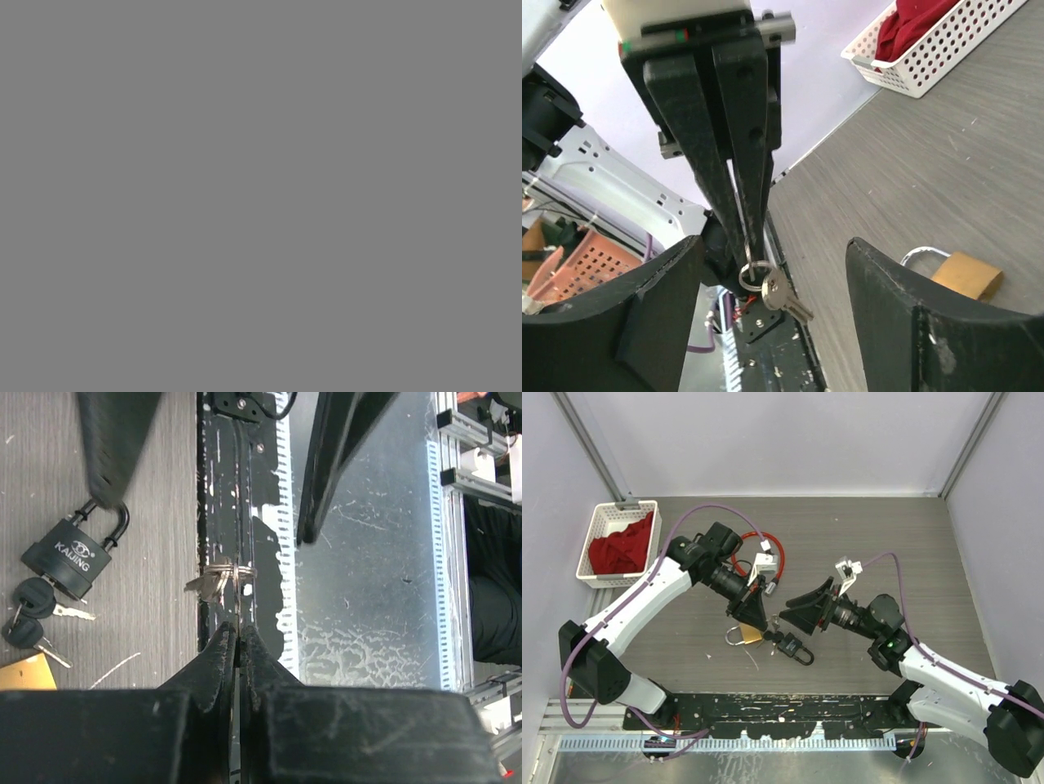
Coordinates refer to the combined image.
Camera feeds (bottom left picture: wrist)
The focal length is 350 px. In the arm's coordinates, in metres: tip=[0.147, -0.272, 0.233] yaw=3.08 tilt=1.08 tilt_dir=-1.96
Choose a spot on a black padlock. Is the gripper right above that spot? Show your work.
Black padlock: at (69, 555)
Going straight down, the gripper lands at: (117, 632)
Error right in the picture ≈ -0.048 m
Error up in the picture ≈ 0.063 m
Picture right, in the arm's axes = (cos(yaw), sin(yaw)) = (cos(3.08), sin(3.08)) = (-0.998, 0.062)
Picture up, in the arm's axes = (-sin(yaw), cos(yaw)) = (-0.062, -0.998)
Move = error right × picture right + error up × picture up = -0.048 × (-0.998, 0.062) + 0.063 × (-0.062, -0.998) = (0.044, -0.066) m
Goal = tip + move = (0.147, -0.272) + (0.044, -0.066) = (0.191, -0.338) m
Distance to move = √(0.044² + (-0.066)²) = 0.079 m
Lined up (within 0.02 m)? 0.079 ≥ 0.02, so no
